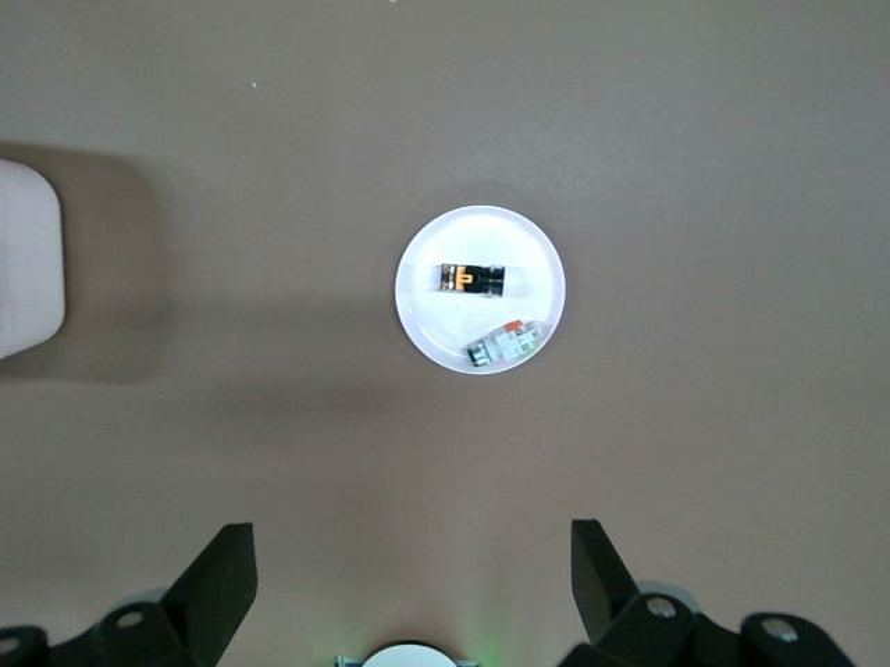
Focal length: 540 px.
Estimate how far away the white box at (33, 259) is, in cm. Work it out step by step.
Physical span ≈ 18.4 cm
Opposite edges: (33, 170), (33, 346)
Apparent span = 346 - 170 = 176 px
Distance = focal length × physical span / apparent span = 540 × 18.4 / 176 = 56.5 cm
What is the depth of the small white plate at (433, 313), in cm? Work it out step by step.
Physical span ≈ 18.6 cm
Opposite edges: (395, 290), (565, 290)
Apparent span = 565 - 395 = 170 px
Distance = focal length × physical span / apparent span = 540 × 18.6 / 170 = 59.1 cm
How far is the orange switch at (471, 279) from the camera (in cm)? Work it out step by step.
Physical span ≈ 6.5 cm
Opposite edges: (441, 278), (502, 282)
Apparent span = √((502 - 441)² + (282 - 278)²) = 61 px
Distance = focal length × physical span / apparent span = 540 × 6.5 / 61 = 57.5 cm
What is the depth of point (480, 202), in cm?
58.4
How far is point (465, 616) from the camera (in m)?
0.685
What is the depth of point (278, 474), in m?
0.646
